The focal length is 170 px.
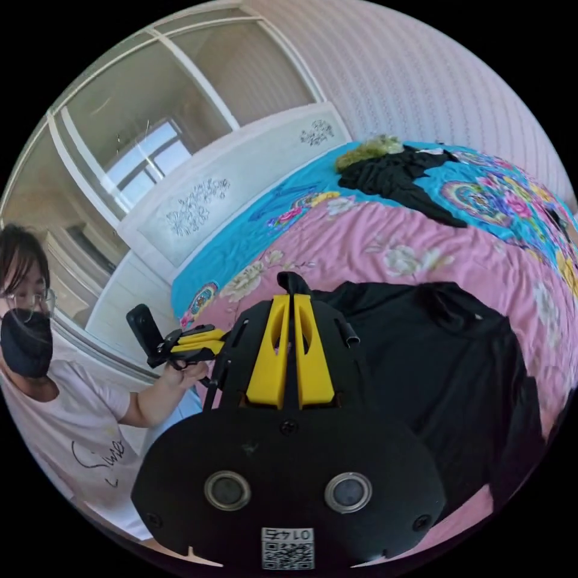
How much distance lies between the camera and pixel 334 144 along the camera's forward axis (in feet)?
3.28

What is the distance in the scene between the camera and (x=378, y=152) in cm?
60.1

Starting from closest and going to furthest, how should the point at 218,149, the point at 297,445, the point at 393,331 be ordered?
1. the point at 297,445
2. the point at 393,331
3. the point at 218,149

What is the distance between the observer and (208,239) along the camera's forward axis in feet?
2.80

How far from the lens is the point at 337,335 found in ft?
0.27

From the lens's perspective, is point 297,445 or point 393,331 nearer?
point 297,445

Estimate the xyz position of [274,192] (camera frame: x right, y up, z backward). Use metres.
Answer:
(-0.082, 0.599, -0.902)

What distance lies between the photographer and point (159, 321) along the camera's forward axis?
0.99 metres

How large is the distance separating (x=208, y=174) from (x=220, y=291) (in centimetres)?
68.6

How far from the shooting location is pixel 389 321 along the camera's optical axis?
25.2cm

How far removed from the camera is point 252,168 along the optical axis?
0.82 meters

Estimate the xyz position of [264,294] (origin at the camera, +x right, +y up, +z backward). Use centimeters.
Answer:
(-6.2, -0.1, -44.5)

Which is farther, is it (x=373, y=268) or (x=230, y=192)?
(x=230, y=192)

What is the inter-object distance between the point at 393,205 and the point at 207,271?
764 mm

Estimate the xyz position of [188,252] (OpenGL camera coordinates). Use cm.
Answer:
(-54.4, 22.7, -82.2)

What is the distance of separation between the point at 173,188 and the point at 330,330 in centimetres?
100.8

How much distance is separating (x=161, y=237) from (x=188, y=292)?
0.36 meters

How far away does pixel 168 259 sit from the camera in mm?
778

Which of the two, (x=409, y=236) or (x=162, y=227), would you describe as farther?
(x=162, y=227)

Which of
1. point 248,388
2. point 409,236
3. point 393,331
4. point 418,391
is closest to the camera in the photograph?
point 248,388

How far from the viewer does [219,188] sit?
782mm

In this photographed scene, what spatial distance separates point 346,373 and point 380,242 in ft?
1.26

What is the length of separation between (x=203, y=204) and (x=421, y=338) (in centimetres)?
102.8
